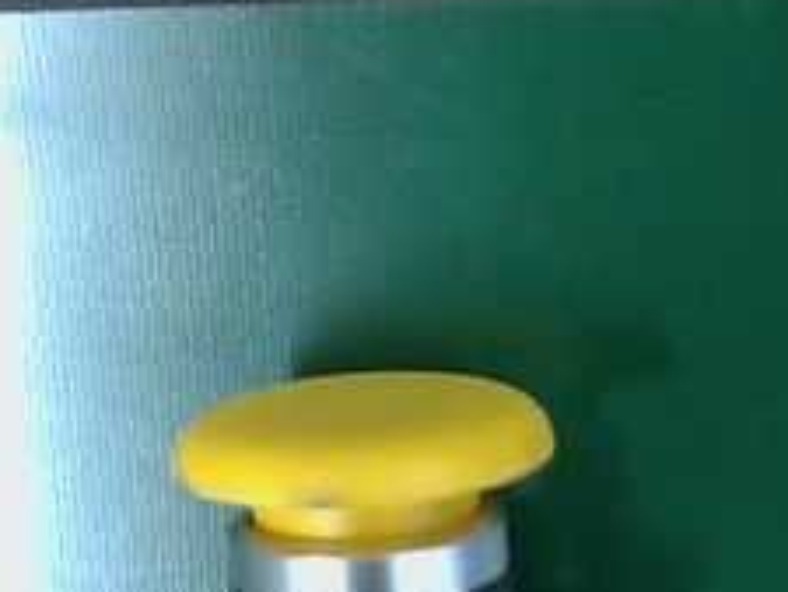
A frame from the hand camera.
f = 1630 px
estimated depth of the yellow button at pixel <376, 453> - 156 mm
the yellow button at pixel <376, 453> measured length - 38 mm
